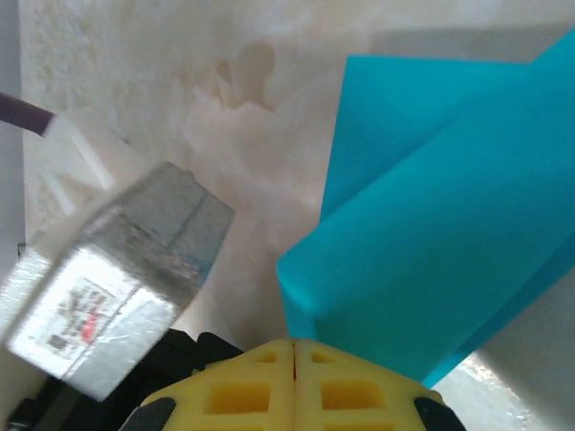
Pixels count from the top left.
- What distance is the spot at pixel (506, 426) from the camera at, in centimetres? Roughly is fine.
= 9
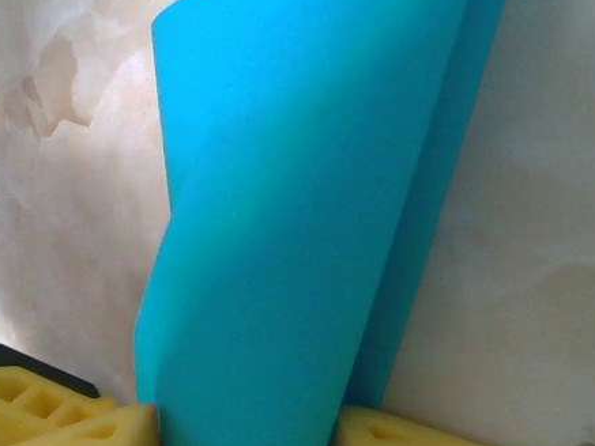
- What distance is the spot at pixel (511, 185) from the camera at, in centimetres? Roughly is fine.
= 7
